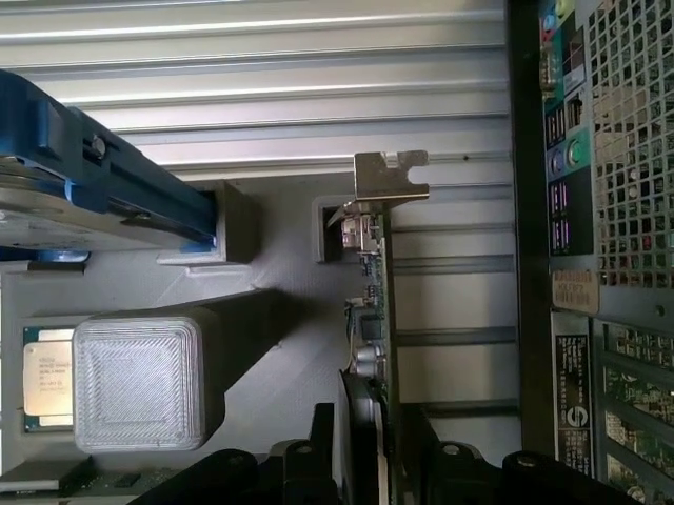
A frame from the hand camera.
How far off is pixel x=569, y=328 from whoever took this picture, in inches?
Depth: 8.0in.
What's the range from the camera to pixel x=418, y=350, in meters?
The depth is 0.227m.
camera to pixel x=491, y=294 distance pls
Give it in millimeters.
It's 227mm away.
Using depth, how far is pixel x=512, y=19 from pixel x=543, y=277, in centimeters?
That's roughly 13.3cm.
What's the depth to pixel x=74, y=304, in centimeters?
It's roughly 22.7cm from the lens.
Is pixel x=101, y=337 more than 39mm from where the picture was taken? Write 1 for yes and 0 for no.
1
